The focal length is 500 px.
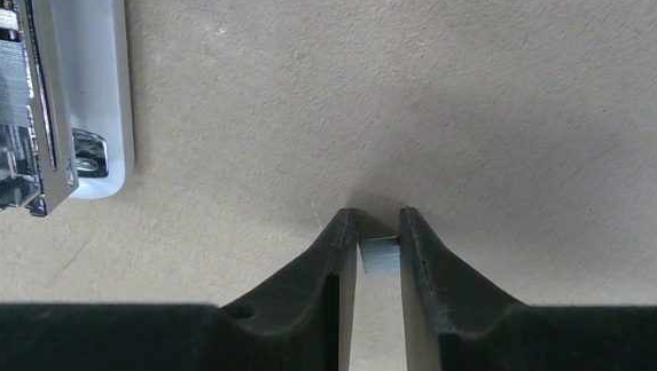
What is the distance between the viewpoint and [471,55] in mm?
124

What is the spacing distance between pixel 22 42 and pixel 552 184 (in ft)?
0.442

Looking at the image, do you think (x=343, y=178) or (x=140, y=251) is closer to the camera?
(x=343, y=178)

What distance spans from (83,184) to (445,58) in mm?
104

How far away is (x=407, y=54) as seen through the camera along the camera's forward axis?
0.126 meters

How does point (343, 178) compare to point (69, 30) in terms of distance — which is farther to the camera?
point (343, 178)

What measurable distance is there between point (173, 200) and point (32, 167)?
0.136ft

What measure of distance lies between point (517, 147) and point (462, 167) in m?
0.016

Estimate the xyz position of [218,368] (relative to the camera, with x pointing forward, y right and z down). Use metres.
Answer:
(0.042, -0.009, 0.015)

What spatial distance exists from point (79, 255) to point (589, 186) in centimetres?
16.2

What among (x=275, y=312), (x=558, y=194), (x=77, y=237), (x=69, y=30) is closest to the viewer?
(x=275, y=312)

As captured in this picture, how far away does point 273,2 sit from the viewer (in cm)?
12.4

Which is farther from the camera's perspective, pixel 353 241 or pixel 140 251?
pixel 140 251

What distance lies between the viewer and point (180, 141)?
0.147 metres

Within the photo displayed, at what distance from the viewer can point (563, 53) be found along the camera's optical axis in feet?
0.395

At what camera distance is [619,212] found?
14.2 centimetres

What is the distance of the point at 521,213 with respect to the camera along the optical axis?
146 millimetres

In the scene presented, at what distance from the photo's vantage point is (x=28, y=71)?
11.0 centimetres

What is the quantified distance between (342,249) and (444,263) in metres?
0.025

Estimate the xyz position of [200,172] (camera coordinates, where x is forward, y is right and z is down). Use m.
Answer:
(0.151, -0.037, -0.004)

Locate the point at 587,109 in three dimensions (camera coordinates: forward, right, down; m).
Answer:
(0.127, 0.070, -0.021)

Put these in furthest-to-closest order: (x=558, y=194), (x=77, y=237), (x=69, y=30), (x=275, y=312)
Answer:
(x=77, y=237) → (x=558, y=194) → (x=69, y=30) → (x=275, y=312)

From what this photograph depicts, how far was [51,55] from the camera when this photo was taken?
0.112 meters
